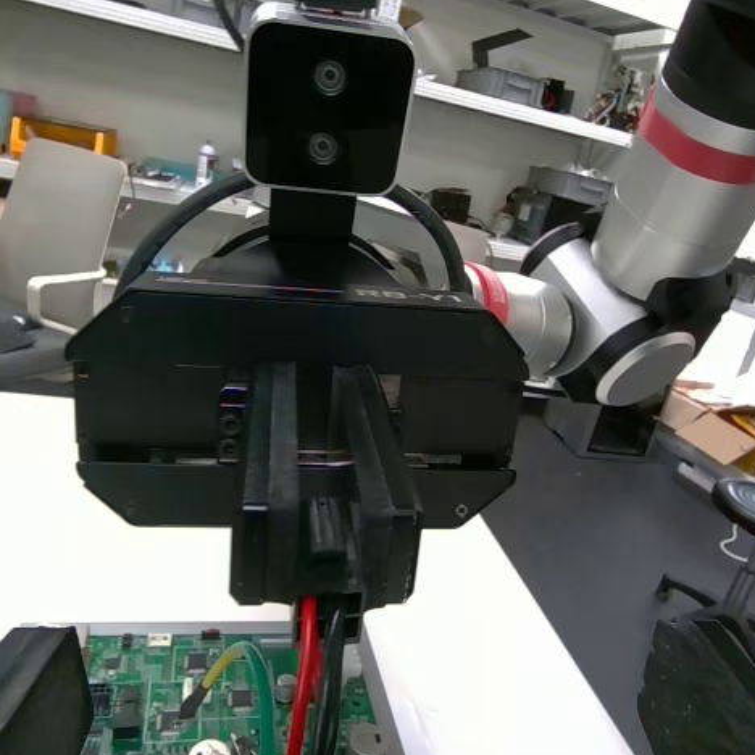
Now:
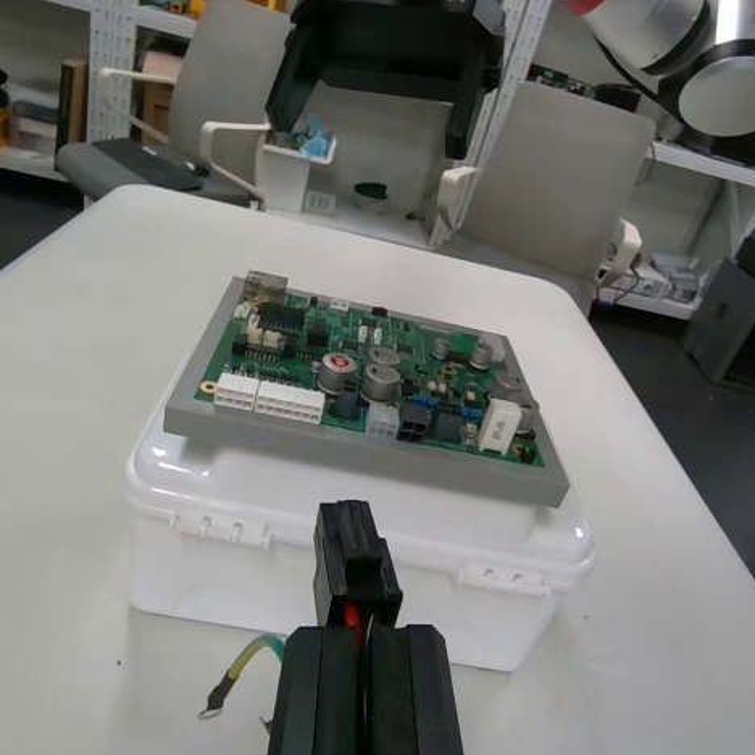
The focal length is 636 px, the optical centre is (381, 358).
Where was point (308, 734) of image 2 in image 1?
on the gripper
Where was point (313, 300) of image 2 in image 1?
[126, 641]
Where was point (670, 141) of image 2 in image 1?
[503, 236]
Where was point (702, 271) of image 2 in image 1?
hidden
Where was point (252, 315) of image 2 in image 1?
hidden
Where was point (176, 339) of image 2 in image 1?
out of view
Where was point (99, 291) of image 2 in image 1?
out of view
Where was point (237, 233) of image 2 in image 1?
[63, 437]
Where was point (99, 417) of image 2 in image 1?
out of view
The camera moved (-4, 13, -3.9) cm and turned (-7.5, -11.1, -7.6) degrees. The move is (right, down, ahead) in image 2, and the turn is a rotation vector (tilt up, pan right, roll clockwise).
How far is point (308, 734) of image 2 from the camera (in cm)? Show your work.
In image 1: it moves with the camera, so can't triangulate
Estimated depth ≈ 8.6 cm
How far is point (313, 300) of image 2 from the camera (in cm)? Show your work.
In image 1: (126, 641)
Lens distortion: small
Corrected for the turn = (126, 641) rotated by (7.5, 11.1, 7.6) degrees = (242, 509)
Shift in y = 509 − 300 = 209 px
Pixels from centre = 509 − 358 = 151 px
Depth = (focal length × move down − pixels from centre × move ahead) / shift = (636 × 13 − 151 × (-3.9)) / 209 = (8268 − (-588.9)) / 209 = 8856.9 / 209 = 42.4 cm
